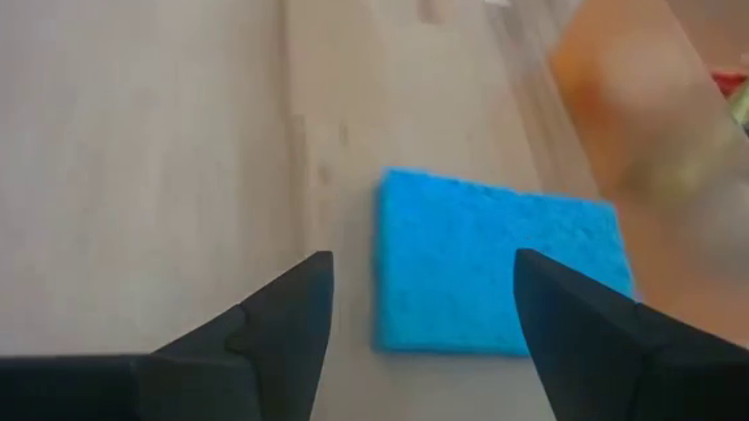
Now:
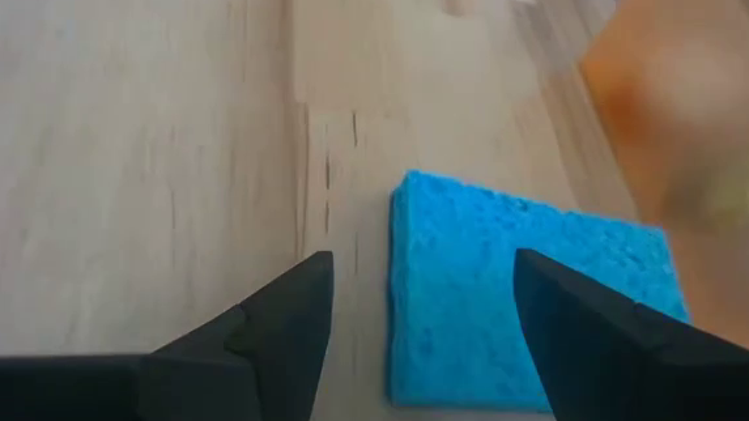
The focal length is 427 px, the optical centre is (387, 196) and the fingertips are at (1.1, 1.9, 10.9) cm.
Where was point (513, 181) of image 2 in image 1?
[484, 171]
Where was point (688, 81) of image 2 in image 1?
[636, 74]
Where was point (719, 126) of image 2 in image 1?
[661, 113]
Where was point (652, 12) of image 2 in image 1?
[605, 14]
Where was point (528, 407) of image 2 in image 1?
[500, 353]
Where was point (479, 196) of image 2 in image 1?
[448, 186]
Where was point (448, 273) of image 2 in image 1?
[422, 249]
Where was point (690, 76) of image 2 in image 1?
[638, 70]
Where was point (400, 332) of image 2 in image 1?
[384, 295]
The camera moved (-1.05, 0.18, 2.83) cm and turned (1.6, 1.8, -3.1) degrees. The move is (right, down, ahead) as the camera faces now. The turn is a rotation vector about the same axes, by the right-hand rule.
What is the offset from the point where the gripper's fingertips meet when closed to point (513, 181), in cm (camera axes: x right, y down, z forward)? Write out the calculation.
Match in image 1: (484, 171)
Lens distortion: small
Corrected for the turn = (484, 171) rotated by (-1.6, -1.8, 3.1) degrees = (471, 188)
Disparity in x = 471 - 513 = -42 px
Pixels from centre = 471 - 387 = 84 px
Depth = (focal length * move right - pixels from centre * move ahead) / disparity = (427 * (-1.05) - 84 * 2.83) / (-42) = (-448.35 - 237.72) / (-42) = -686.07 / (-42) = 16.3 cm
Right of the camera = (x - centre x) * depth / focal length = (513 - 387) * 16.3 / 427 = 4.8 cm
Down from the camera = (y - centre y) * depth / focal length = (181 - 196) * 16.3 / 427 = -0.6 cm
From the fingertips = (right, down, depth) - fingertips = (4.8, -0.6, 16.3) - (1.1, 1.9, 10.9) = (3.7, -2.5, 5.4) cm
Between the fingers? no
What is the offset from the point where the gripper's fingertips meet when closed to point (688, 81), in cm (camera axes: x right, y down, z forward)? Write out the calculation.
Match in image 1: (636, 74)
Lens distortion: small
Corrected for the turn = (636, 74) rotated by (-1.6, -1.8, 3.1) degrees = (622, 102)
Disparity in x = 622 - 688 = -66 px
Pixels from centre = 622 - 387 = 235 px
Depth = (focal length * move right - pixels from centre * move ahead) / disparity = (427 * (-1.05) - 235 * 2.83) / (-66) = (-448.35 - 665.05) / (-66) = -1113.4 / (-66) = 16.9 cm
Right of the camera: about 12.1 cm
Down from the camera: about -4.6 cm
From the fingertips = (right, down, depth) - fingertips = (12.1, -4.6, 16.9) - (1.1, 1.9, 10.9) = (11.0, -6.5, 6.0) cm
Between the fingers? no
